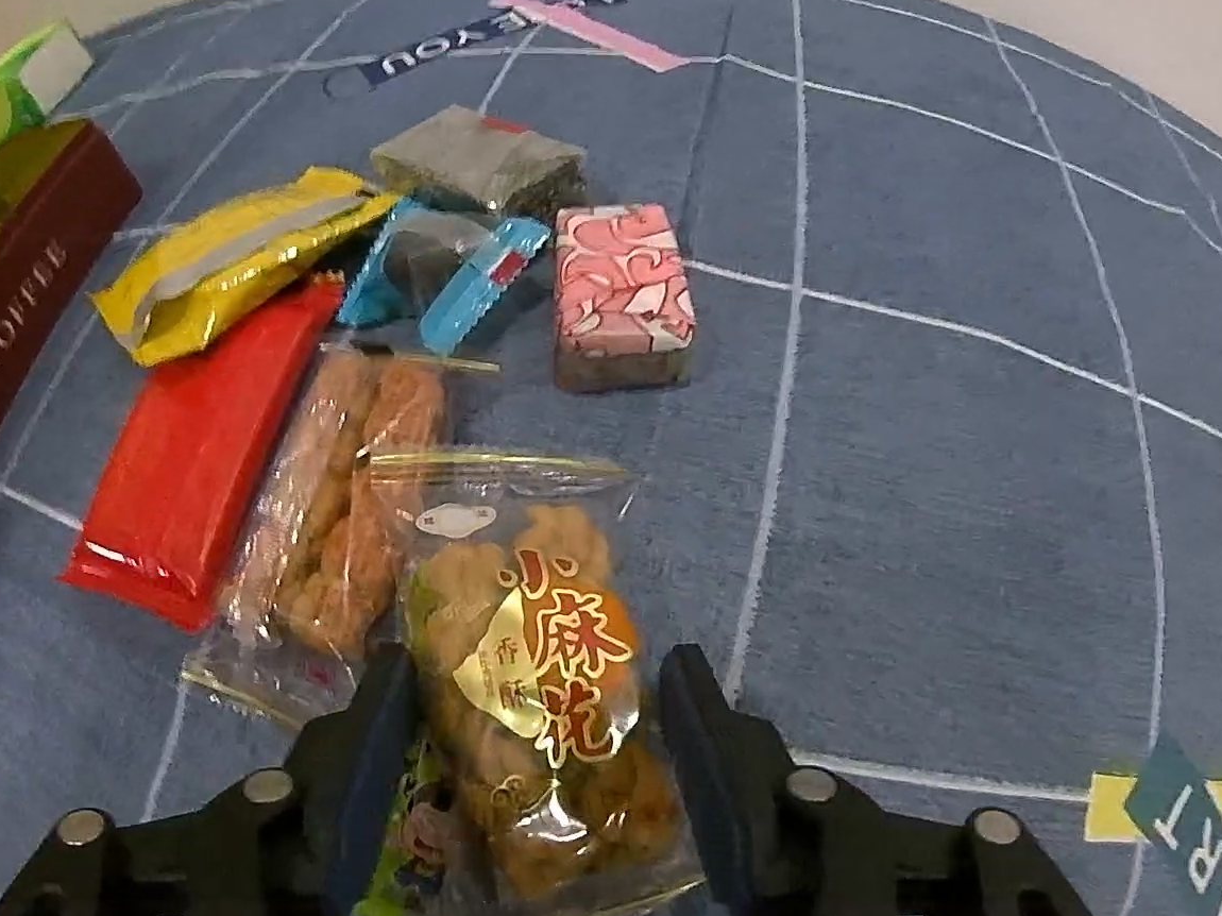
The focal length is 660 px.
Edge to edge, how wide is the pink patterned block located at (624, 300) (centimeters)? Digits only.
3.2
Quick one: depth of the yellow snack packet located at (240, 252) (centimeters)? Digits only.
17.4
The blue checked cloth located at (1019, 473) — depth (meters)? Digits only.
0.141
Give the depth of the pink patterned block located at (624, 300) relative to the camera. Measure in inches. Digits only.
5.9
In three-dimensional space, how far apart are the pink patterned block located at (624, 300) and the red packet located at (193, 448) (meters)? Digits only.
0.118
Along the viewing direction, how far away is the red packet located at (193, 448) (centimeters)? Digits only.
16.0
